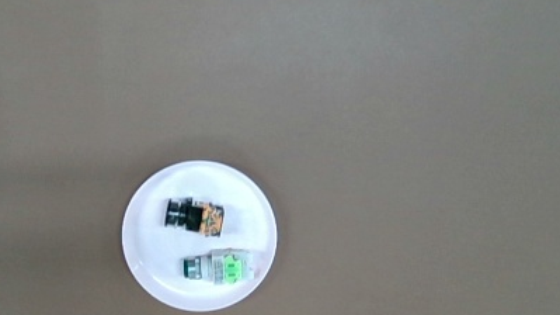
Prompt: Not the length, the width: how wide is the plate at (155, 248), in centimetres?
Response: 18.5 cm

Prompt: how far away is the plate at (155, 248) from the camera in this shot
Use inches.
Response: Somewhere near 26.0 in.

